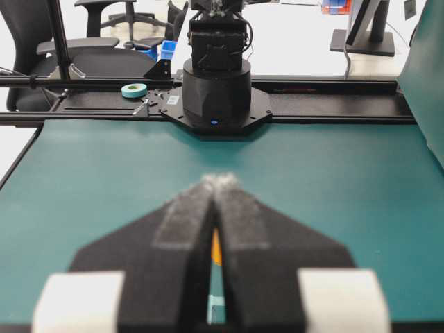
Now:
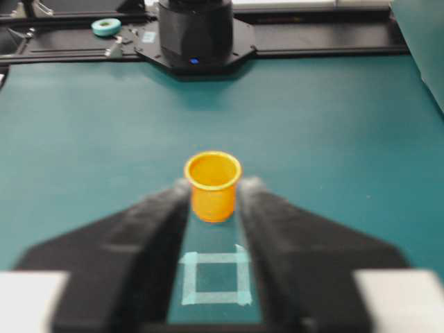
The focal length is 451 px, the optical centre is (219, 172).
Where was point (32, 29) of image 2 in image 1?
[66, 90]
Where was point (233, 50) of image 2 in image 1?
[250, 114]
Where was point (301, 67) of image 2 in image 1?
[313, 132]
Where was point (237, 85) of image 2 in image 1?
[253, 146]
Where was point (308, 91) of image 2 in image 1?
[320, 153]
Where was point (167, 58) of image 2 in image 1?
[189, 119]
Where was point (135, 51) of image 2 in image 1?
[160, 112]
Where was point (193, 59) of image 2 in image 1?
[214, 120]
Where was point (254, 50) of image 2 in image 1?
[270, 114]
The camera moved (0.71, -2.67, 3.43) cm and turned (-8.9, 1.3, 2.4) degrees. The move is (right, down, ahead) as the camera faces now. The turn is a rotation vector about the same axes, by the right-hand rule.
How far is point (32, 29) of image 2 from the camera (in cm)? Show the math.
Match in image 1: (66, 90)
Lens distortion: small
Corrected for the turn = (66, 90) rotated by (8.9, -1.3, -2.4) degrees = (43, 21)
Parallax in x = 43 - 32 = 11 px
Pixels from centre = 43 - 219 = -176 px
Depth = (focal length * move right - pixels from centre * move ahead) / parallax = (451 * 0.71 - (-176) * 3.43) / 11 = (320.21 - (-603.68)) / 11 = 923.89 / 11 = 84.0 cm
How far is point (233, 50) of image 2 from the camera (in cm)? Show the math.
Match in image 1: (250, 114)
Lens distortion: small
Corrected for the turn = (250, 114) rotated by (8.9, -1.3, -2.4) degrees = (237, 40)
Parallax in y = 40 - 50 = -10 px
Pixels from centre = 40 - 172 = -132 px
Depth = (focal length * move down - pixels from centre * move ahead) / parallax = (451 * (-2.67) - (-132) * 3.43) / (-10) = (-1204.17 - (-452.76)) / (-10) = -751.41 / (-10) = 75.1 cm
